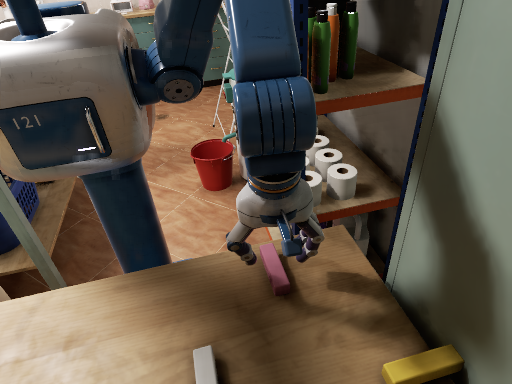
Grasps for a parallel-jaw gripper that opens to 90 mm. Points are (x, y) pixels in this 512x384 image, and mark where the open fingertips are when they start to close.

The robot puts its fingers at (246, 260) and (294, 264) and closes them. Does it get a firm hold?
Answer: Yes

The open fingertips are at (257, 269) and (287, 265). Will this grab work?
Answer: Yes

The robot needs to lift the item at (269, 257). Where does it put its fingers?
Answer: [[259, 274], [288, 267]]

